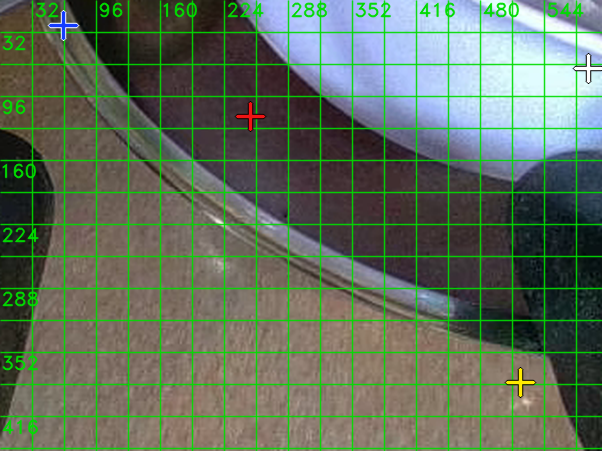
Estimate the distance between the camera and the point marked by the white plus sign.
About 3.5 inches
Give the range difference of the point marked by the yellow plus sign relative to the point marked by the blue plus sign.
About 1.0 inches
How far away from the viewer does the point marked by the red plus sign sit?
About 5.7 inches
